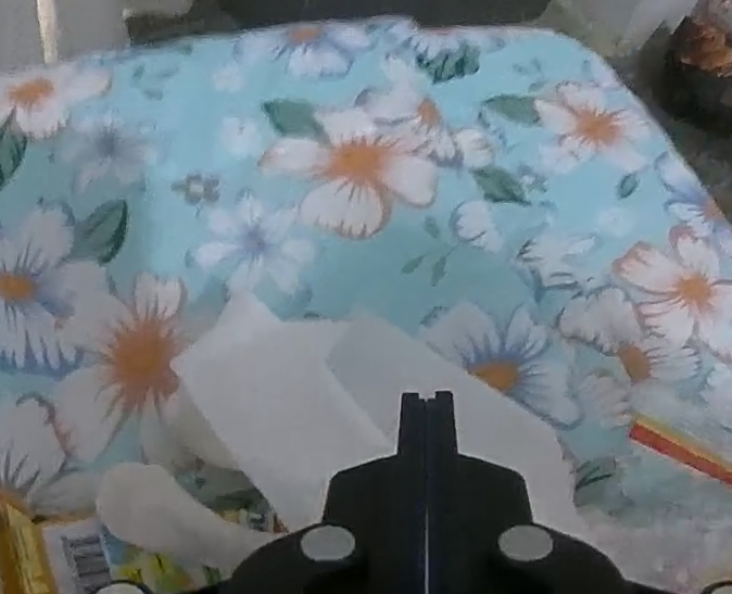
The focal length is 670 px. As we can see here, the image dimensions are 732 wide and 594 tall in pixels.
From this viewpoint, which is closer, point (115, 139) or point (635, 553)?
point (635, 553)

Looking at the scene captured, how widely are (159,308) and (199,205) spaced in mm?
46

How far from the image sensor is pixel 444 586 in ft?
0.247

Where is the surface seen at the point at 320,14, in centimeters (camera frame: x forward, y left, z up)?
(85.4, 6.7, 38.3)

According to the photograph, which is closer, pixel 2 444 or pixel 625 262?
pixel 2 444

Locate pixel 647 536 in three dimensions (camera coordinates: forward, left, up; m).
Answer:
(0.210, -0.097, -0.087)

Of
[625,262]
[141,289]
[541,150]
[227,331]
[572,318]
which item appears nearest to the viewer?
[227,331]

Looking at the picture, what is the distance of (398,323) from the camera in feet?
0.776

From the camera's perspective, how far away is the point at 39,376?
20.3 cm

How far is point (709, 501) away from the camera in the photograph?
0.745 feet

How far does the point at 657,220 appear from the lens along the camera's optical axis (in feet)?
0.986

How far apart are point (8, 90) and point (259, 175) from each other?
0.130 m

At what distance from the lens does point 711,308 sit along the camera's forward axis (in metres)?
0.277

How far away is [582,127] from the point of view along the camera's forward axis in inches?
12.87

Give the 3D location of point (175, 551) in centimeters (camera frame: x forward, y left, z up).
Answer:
(16.9, 5.3, -7.0)

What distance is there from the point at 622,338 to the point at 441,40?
0.187 metres

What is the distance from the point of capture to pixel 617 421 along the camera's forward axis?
0.234 m

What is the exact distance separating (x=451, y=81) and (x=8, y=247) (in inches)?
8.54

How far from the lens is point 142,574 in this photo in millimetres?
169

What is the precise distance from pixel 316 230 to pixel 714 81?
1.056m

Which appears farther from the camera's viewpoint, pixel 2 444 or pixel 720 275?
pixel 720 275

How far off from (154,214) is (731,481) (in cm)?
25.0

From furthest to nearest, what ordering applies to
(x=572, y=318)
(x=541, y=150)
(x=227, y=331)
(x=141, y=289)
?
(x=541, y=150) → (x=572, y=318) → (x=141, y=289) → (x=227, y=331)
